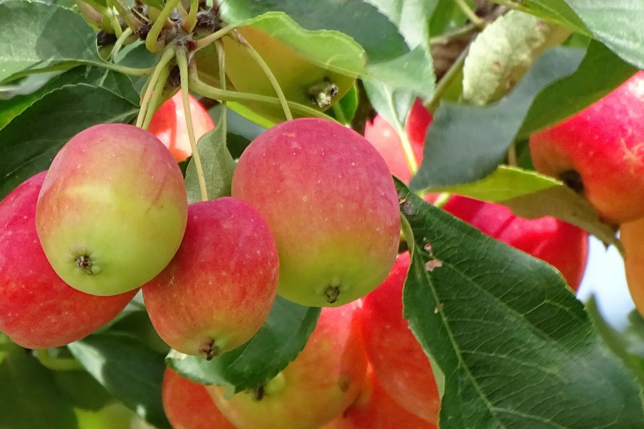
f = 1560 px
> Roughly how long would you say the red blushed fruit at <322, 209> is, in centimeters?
3.6
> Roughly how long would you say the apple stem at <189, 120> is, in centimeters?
3.0
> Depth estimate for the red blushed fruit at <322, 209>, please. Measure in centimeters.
29.0
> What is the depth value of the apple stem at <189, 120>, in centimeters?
30.6
